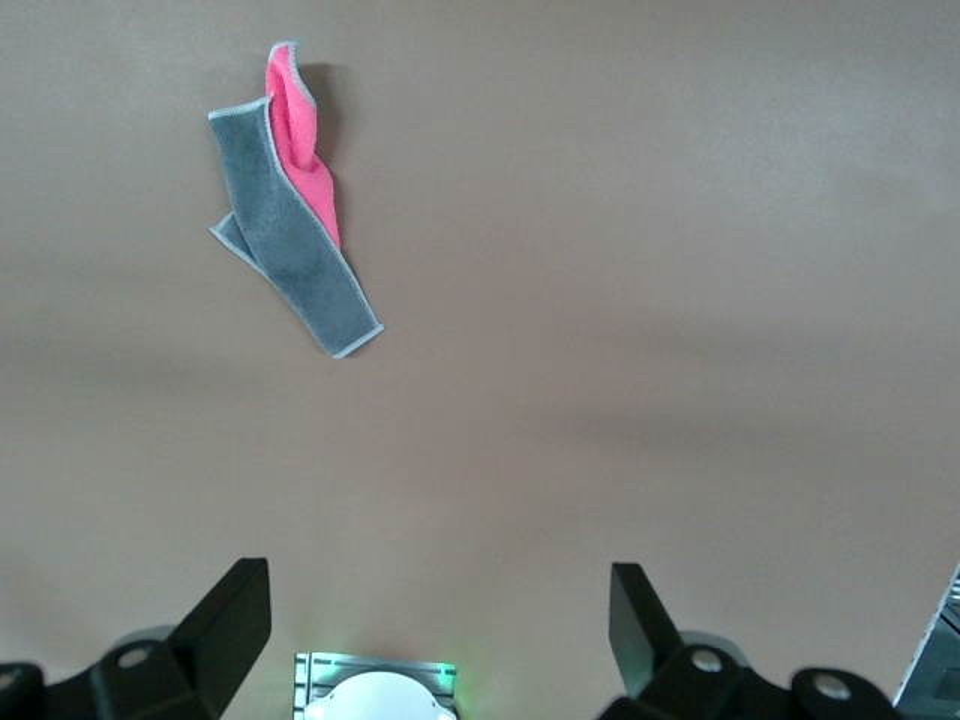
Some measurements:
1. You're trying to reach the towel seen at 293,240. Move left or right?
left
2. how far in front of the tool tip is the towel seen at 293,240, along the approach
approximately 39.2 centimetres
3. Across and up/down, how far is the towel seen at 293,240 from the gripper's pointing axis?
left: 16.2 centimetres and up: 12.8 centimetres
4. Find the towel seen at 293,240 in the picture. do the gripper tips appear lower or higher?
lower
